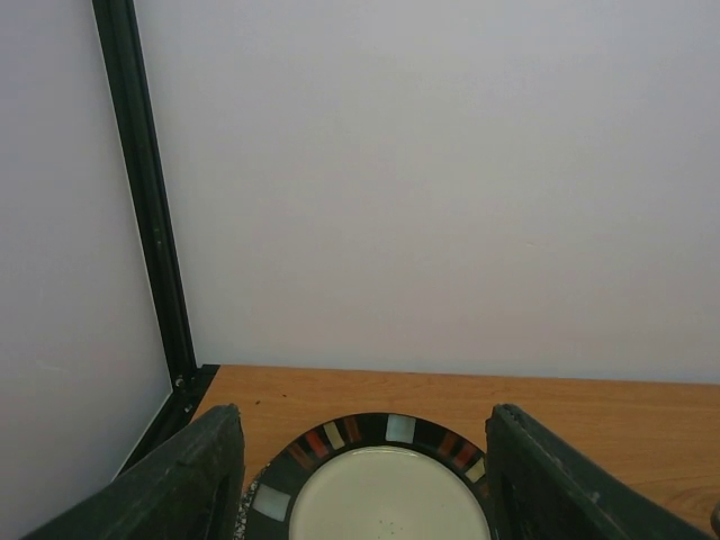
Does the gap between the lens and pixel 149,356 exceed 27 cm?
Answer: yes
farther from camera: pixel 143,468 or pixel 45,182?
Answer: pixel 45,182
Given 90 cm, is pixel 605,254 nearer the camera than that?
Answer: yes
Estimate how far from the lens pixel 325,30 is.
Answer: 46.1 cm
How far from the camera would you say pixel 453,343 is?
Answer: 60.9 cm
